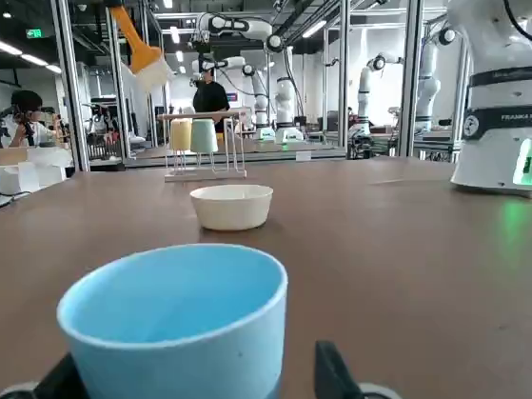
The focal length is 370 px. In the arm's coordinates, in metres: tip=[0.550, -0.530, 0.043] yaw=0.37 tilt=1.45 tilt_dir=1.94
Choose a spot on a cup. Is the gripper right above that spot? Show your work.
Cup: at (174, 344)
Where the gripper would land: (209, 346)
Error right in the picture ≈ -0.004 m
Error up in the picture ≈ -0.053 m
Picture right, in the arm's axes = (cos(yaw), sin(yaw)) = (cos(0.37), sin(0.37)) = (0.932, 0.362)
Picture up, in the arm's axes = (-sin(yaw), cos(yaw)) = (-0.362, 0.932)
Move = error right * picture right + error up * picture up = -0.004 * (0.932, 0.362) + (-0.053) * (-0.362, 0.932) = (0.015, -0.051) m
New position = tip + move = (0.550, -0.530) + (0.015, -0.051) = (0.565, -0.581) m
Distance to move = sqrt(0.015^2 + (-0.051)^2) = 0.053 m
Lined up (within 0.02 m)? 0.053 >= 0.02, so no
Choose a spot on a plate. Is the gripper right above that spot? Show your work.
Plate: at (229, 205)
Where the gripper would land: (209, 346)
Error right in the picture ≈ 0.005 m
Error up in the picture ≈ 0.334 m
Picture right, in the arm's axes = (cos(yaw), sin(yaw)) = (cos(0.37), sin(0.37)) = (0.932, 0.362)
Picture up, in the arm's axes = (-sin(yaw), cos(yaw)) = (-0.362, 0.932)
Move = error right * picture right + error up * picture up = 0.005 * (0.932, 0.362) + 0.334 * (-0.362, 0.932) = (-0.116, 0.313) m
New position = tip + move = (0.550, -0.530) + (-0.116, 0.313) = (0.434, -0.217) m
Distance to move = sqrt((-0.116)^2 + 0.313^2) = 0.334 m
Lined up (within 0.02 m)? 0.334 >= 0.02, so no
